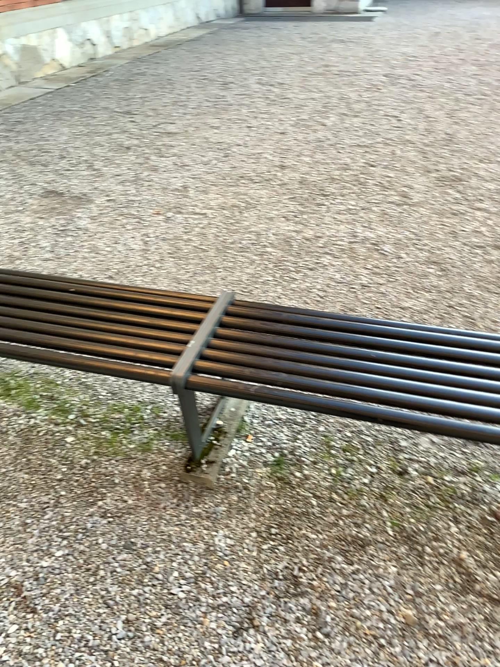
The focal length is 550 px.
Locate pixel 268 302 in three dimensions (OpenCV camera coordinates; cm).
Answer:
(10, -13, 293)

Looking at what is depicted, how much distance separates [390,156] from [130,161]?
2363 millimetres

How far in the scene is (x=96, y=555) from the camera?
1.71m

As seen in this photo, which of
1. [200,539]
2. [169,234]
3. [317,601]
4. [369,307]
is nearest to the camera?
[317,601]

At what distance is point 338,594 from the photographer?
1578mm

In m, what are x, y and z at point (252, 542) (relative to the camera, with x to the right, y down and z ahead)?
(0.01, 0.68, 1.74)

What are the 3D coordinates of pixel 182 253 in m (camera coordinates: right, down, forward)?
(-0.42, -0.46, 3.46)

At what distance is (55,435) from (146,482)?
0.46 metres

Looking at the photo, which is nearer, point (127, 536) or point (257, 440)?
point (127, 536)

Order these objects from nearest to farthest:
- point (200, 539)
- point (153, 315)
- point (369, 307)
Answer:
point (200, 539) → point (153, 315) → point (369, 307)

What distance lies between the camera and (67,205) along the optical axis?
414 centimetres

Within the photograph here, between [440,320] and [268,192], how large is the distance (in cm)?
200

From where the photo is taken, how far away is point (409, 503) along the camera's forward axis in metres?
1.84

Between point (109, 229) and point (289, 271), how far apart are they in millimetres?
1362

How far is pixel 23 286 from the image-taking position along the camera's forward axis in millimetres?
2195

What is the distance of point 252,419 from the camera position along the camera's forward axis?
2176mm

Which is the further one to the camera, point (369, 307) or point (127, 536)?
point (369, 307)

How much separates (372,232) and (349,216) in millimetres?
291

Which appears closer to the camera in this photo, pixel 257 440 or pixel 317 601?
pixel 317 601

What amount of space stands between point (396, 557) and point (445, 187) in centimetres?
328

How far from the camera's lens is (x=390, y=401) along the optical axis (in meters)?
1.57

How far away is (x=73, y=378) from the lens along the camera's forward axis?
2438 mm

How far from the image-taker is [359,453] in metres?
2.03
